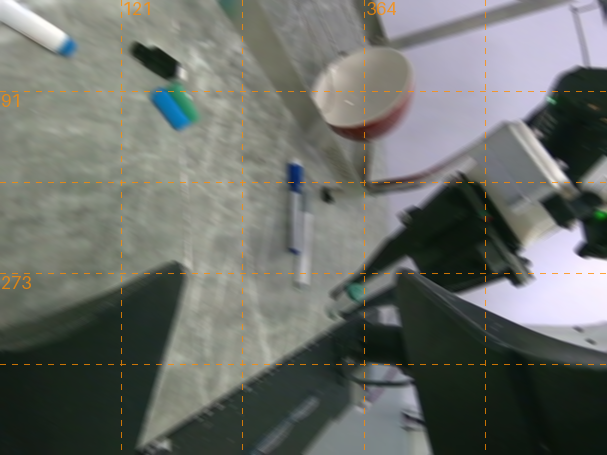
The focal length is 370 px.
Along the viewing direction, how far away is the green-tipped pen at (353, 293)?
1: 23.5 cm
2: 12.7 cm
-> 1: 23.5 cm
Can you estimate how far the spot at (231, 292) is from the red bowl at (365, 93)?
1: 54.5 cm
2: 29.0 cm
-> 2: 29.0 cm
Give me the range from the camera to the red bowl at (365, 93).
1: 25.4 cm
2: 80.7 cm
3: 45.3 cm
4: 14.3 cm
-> 3: 45.3 cm
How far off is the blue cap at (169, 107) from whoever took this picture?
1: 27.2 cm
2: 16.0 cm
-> 1: 27.2 cm
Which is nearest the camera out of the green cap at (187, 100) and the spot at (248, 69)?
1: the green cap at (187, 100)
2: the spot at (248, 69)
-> 1: the green cap at (187, 100)
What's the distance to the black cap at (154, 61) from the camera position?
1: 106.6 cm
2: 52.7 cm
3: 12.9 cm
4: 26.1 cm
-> 4: 26.1 cm
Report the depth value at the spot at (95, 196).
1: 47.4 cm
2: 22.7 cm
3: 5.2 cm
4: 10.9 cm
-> 2: 22.7 cm
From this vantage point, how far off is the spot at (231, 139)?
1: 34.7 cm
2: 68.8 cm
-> 1: 34.7 cm
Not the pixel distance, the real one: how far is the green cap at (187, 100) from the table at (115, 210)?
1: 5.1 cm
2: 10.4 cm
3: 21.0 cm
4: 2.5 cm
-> 2: 10.4 cm
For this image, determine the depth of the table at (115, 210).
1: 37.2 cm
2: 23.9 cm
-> 2: 23.9 cm
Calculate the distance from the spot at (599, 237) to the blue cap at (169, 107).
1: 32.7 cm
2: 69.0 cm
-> 1: 32.7 cm
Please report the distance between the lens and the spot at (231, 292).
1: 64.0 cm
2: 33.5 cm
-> 2: 33.5 cm
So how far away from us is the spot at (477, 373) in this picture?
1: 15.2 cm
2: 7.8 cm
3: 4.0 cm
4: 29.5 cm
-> 2: 7.8 cm
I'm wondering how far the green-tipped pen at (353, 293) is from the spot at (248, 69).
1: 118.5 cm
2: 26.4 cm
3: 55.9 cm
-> 2: 26.4 cm
